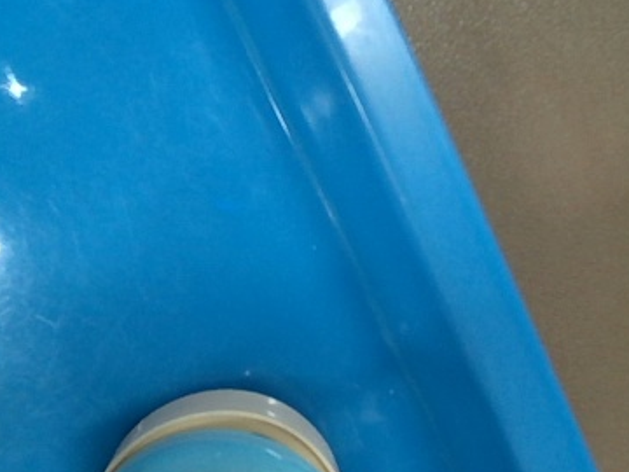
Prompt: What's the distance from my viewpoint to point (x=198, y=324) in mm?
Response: 151mm

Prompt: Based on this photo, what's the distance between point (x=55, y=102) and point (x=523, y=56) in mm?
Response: 103mm

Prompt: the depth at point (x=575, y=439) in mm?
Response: 127mm

